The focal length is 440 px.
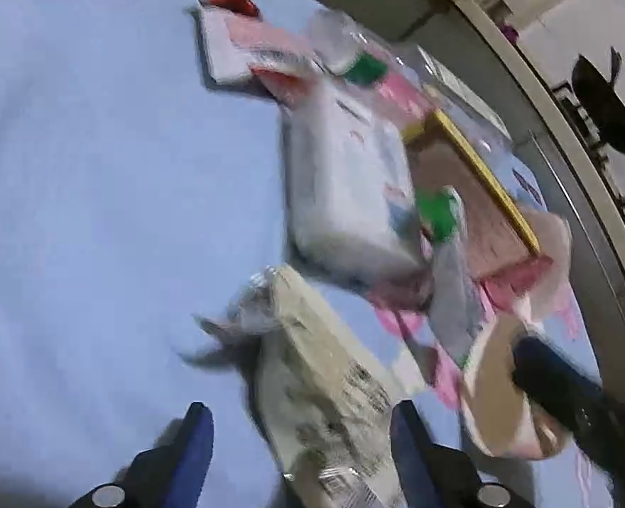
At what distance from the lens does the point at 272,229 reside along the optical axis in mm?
178

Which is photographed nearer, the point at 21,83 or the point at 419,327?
the point at 21,83

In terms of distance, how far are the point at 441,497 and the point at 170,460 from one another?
57 mm

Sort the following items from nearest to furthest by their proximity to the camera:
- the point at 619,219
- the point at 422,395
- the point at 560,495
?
the point at 422,395
the point at 560,495
the point at 619,219

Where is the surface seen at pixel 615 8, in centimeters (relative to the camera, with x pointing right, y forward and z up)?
(100.5, 101.6, 85.3)

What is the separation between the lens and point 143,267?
13.0cm

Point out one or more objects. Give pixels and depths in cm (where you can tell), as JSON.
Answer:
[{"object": "crinkled grey-white printed wrapper", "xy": [328, 416], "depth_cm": 13.2}, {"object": "white cup", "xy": [505, 380]}, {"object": "yellow-edged box", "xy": [476, 194], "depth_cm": 24.5}, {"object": "white plastic pack", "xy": [349, 187]}, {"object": "light blue cartoon-pig tablecloth", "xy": [22, 237], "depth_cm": 10.5}]

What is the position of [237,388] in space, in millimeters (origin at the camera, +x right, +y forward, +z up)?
(-24, 136, -44)

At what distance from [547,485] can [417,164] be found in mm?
260

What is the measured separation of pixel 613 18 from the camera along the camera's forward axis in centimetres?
103.0

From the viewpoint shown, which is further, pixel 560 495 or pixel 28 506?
pixel 560 495

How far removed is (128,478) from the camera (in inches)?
2.94

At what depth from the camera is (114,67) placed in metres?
0.16

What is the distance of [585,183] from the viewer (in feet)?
2.48

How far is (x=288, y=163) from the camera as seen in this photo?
20.9cm

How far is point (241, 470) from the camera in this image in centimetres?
12.4

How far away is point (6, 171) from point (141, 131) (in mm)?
57

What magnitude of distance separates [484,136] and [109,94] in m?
0.28
